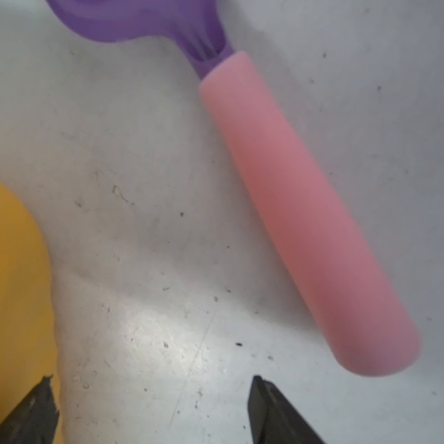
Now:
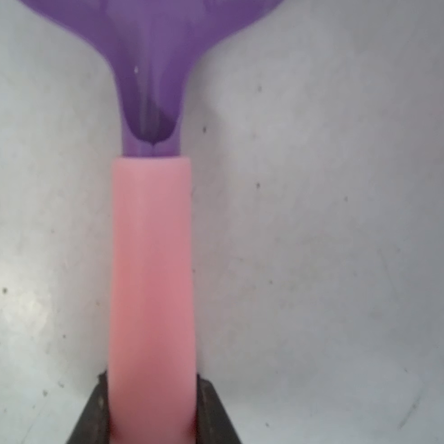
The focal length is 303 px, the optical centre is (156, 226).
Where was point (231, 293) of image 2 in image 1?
[370, 188]
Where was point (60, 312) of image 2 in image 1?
[224, 227]
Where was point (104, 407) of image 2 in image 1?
on the gripper
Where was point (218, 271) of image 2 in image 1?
[354, 169]
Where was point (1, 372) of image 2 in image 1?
[182, 283]
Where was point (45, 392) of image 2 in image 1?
[216, 299]
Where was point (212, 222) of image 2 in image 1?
[342, 128]
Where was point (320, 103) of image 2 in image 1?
[428, 3]
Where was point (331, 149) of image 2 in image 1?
out of view
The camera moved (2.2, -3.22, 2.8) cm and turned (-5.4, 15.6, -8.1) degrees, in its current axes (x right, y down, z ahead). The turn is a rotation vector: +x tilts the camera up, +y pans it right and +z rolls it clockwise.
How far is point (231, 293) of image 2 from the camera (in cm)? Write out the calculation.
Match in image 1: (370, 188)
Lens distortion: small, but non-square pixels can throw off triangulation
Depth by eye ≈ 8.8 cm
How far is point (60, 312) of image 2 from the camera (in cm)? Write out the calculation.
Match in image 1: (224, 227)
Lens distortion: small, but non-square pixels can throw off triangulation
Depth by eye ≈ 8.7 cm
